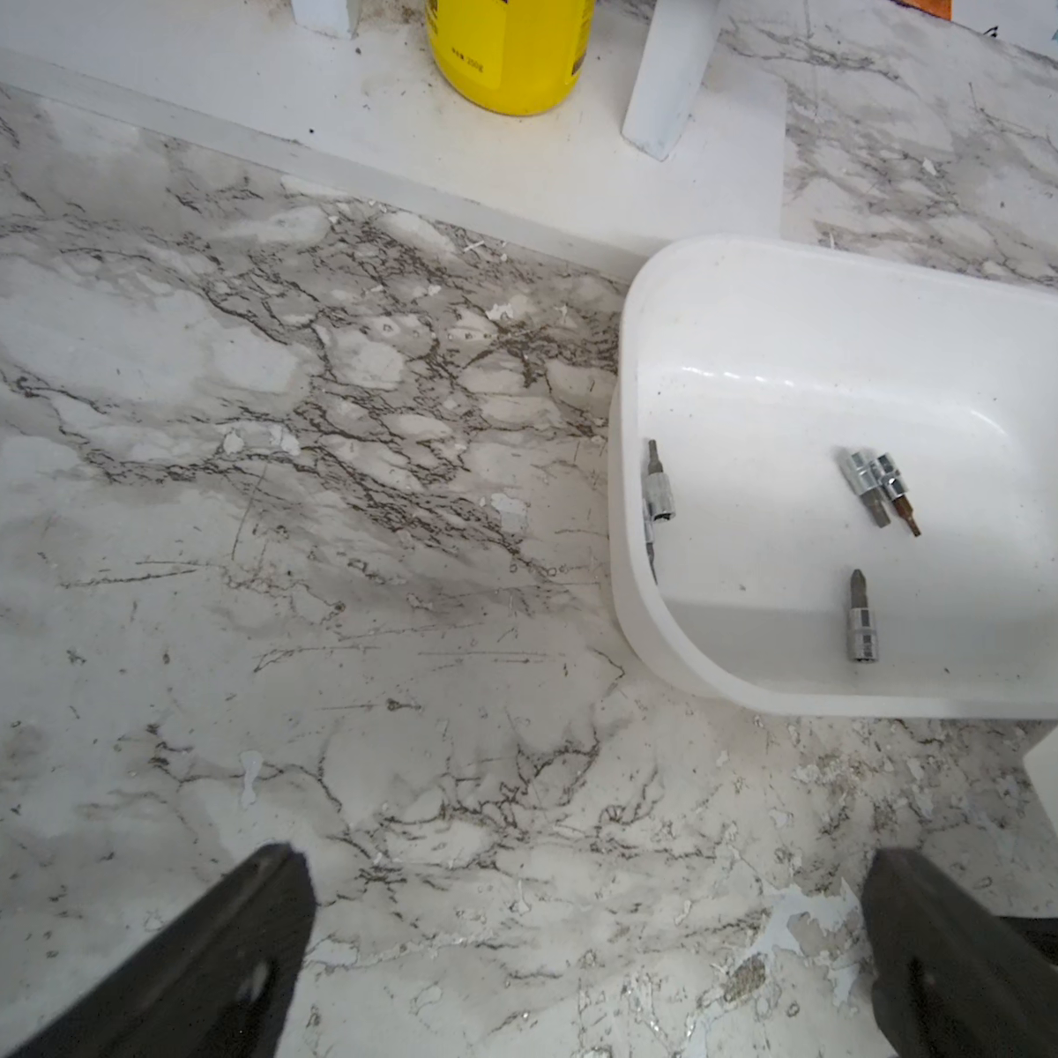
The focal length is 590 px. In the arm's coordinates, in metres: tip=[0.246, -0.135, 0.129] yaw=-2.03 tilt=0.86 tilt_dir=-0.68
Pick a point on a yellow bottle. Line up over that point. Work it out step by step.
Yellow bottle: at (509, 49)
Spot straight below the gripper: (499, 827)
Gap right in the picture: about -0.016 m
Gap up in the picture: about 0.281 m
Picture right, in the arm's axes = (cos(yaw), sin(yaw)) = (cos(-2.03), sin(-2.03)) = (-0.443, -0.896)
Picture up, in the arm's axes = (-sin(yaw), cos(yaw)) = (0.896, -0.443)
Move = gap right * picture right + gap up * picture up = -0.016 * (-0.443, -0.896) + 0.281 * (0.896, -0.443) = (0.259, -0.110) m
Goal = tip + move = (0.246, -0.135) + (0.259, -0.110) = (0.505, -0.245) m
Length of the move = sqrt(0.259^2 + (-0.110)^2) = 0.281 m
Lined up already (within 0.02 m)? 0.281 >= 0.02, so no
